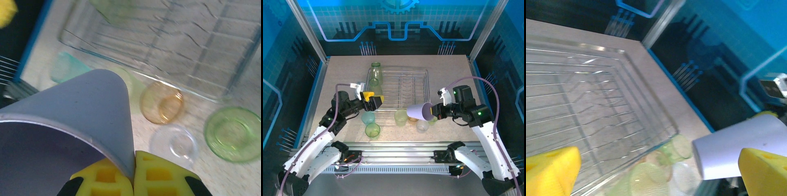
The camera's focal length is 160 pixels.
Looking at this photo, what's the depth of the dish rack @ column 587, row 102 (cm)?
42.7 cm.
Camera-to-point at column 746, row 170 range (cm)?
8.6 cm.
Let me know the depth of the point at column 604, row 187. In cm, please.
32.0 cm.
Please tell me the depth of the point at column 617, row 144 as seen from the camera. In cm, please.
40.4 cm.
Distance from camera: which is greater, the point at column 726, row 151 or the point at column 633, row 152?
The point at column 633, row 152.
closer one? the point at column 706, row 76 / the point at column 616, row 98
The point at column 616, row 98.
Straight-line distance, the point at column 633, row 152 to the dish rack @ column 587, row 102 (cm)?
18.2 cm.
